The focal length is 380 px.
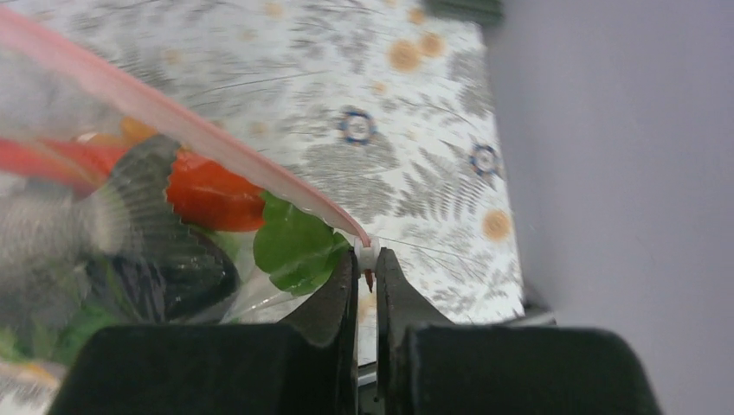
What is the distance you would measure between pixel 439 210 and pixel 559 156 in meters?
0.16

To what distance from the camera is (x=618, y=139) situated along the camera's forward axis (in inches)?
14.97

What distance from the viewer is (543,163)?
477 mm

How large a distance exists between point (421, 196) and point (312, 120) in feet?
0.51

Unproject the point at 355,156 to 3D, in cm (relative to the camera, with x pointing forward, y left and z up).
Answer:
(42.5, 1.7, 6.3)

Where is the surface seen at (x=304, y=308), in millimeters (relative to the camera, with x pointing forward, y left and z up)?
(89, 16, -23)

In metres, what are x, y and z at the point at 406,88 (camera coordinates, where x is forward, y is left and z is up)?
(0.446, -0.043, 0.147)

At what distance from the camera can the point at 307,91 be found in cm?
41.0

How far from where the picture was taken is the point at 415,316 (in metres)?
0.08

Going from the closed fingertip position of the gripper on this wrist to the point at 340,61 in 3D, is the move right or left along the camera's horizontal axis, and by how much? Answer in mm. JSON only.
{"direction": "left", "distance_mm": 33}

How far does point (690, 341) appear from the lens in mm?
349

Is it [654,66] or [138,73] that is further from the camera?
[138,73]

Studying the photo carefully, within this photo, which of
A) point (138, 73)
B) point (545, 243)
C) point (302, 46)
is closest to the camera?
point (138, 73)

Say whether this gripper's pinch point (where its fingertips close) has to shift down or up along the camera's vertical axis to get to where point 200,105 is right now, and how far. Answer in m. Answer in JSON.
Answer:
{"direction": "up", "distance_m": 0.126}

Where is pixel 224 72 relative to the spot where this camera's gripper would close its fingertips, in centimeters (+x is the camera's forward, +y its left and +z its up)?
(23.5, 15.0, 16.3)

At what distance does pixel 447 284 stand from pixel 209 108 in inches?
13.10

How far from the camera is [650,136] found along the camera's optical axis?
1.151 ft

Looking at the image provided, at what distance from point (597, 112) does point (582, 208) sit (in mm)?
110

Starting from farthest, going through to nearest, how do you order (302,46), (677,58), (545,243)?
(545,243), (302,46), (677,58)

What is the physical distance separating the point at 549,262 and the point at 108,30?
0.56 m

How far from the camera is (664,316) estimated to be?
0.37 meters

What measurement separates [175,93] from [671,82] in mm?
461

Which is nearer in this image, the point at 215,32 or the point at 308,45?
the point at 215,32

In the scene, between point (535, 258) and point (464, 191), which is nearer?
point (464, 191)

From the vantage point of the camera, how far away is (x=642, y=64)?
34.4cm

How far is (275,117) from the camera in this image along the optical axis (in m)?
0.40

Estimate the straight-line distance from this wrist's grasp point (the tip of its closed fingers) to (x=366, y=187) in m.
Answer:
0.28
